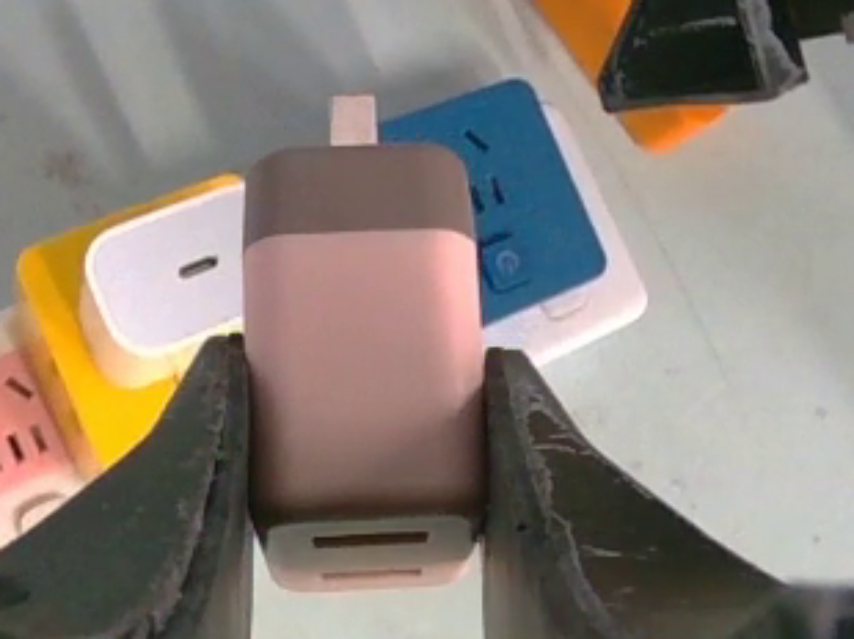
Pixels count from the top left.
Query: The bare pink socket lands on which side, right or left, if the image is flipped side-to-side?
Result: Right.
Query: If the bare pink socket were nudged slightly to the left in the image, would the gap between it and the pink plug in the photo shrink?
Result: No.
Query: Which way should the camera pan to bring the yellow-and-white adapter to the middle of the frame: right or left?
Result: Left.
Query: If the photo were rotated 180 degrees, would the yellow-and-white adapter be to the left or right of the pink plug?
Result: Right.
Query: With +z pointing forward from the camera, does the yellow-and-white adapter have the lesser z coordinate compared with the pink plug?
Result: No.
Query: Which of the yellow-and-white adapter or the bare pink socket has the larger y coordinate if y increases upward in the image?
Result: The yellow-and-white adapter.
